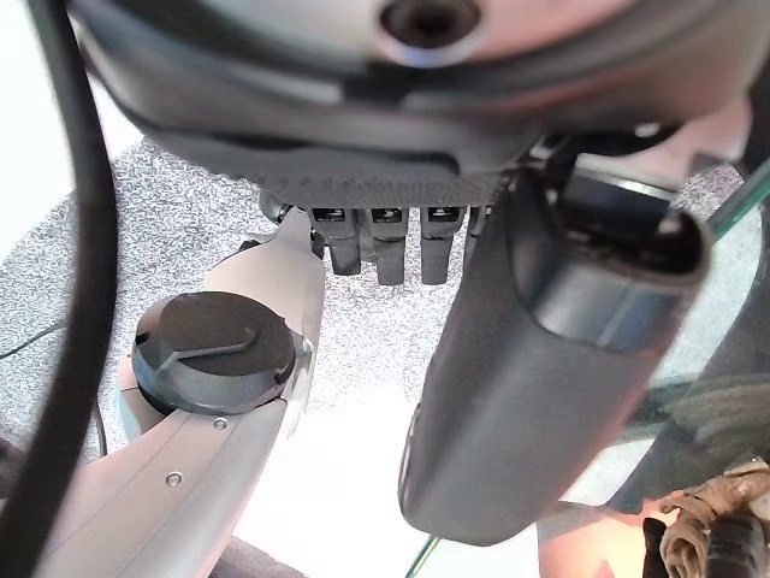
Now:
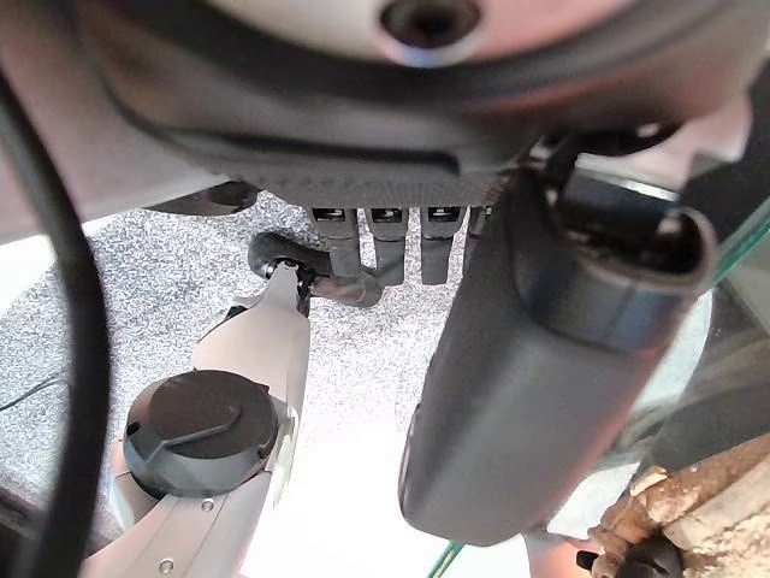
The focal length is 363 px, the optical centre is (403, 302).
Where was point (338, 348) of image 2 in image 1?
[349, 306]
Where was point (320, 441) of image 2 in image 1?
[326, 404]
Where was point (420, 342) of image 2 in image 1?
[433, 304]
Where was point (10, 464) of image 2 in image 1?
[11, 415]
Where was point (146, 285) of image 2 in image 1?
[153, 229]
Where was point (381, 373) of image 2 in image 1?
[392, 336]
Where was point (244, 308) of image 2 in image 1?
[258, 243]
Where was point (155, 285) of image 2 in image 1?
[163, 229]
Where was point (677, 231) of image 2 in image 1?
on the gripper
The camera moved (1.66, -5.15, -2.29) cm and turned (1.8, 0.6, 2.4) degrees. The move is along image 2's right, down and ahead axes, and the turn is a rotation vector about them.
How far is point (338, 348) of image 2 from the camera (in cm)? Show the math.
In image 1: (349, 306)
Lens distortion: small
With the camera's turn undone = (349, 306) rotated by (-1.8, -0.6, -2.4) degrees = (346, 320)
Parallax in y = 320 − 348 = -28 px
Pixels from centre = 320 − 302 = 18 px
Depth = (focal length × move down − pixels from centre × move ahead) ÷ parallax = (363 × (-5.15) − 18 × (-2.29)) ÷ (-28) = (-1869.45 − (-41.22)) ÷ (-28) = -1828.23 ÷ (-28) = 65.3 cm
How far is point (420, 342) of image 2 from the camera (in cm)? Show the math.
In image 1: (433, 304)
Lens distortion: small
With the camera's turn undone = (433, 304) rotated by (-1.8, -0.6, -2.4) degrees = (429, 314)
Parallax in y = 314 − 342 = -28 px
Pixels from centre = 314 − 302 = 12 px
Depth = (focal length × move down − pixels from centre × move ahead) ÷ parallax = (363 × (-5.15) − 12 × (-2.29)) ÷ (-28) = (-1869.45 − (-27.48)) ÷ (-28) = -1841.97 ÷ (-28) = 65.8 cm
